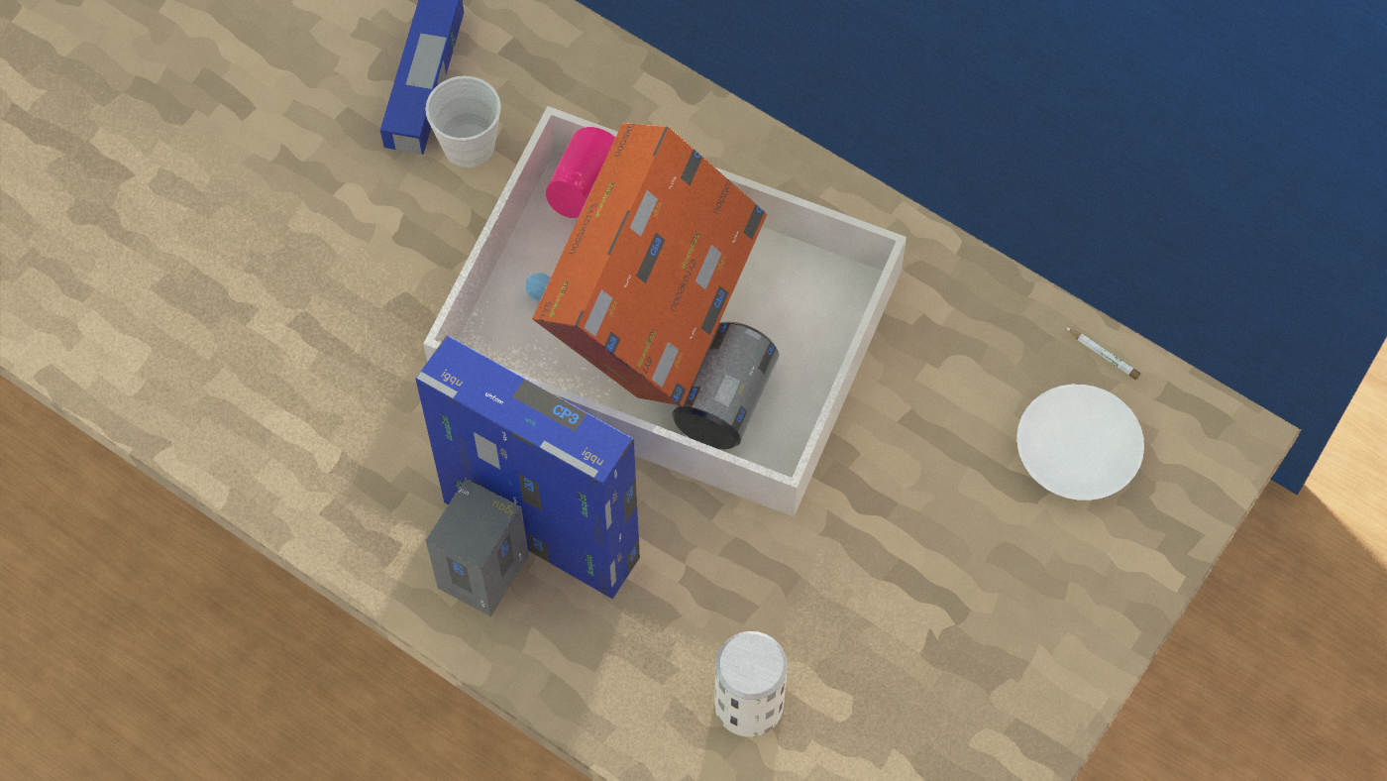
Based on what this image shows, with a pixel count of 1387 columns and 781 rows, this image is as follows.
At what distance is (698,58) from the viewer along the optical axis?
344.6 centimetres

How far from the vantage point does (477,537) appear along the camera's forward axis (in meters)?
2.342

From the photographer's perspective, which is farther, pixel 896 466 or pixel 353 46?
pixel 353 46

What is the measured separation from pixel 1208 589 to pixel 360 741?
1.138 metres

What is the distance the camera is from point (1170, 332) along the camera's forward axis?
10.674ft

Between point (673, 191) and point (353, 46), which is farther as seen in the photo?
point (353, 46)

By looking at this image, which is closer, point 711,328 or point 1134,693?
point 711,328

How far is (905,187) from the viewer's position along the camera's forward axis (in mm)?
3379

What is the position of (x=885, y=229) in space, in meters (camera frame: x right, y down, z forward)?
(0.195, -0.164, 2.543)

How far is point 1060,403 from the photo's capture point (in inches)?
99.57

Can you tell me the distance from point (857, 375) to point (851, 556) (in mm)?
199

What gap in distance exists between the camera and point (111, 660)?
3289 mm

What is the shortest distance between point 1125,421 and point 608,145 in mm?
598

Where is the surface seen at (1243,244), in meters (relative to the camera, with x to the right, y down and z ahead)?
(0.657, -0.174, 2.985)

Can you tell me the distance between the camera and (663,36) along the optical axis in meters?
3.456

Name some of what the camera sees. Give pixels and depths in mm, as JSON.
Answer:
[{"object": "box", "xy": [651, 264], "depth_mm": 2411}]

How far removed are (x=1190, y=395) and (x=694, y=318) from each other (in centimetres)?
51.7

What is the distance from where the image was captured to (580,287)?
2.373 m
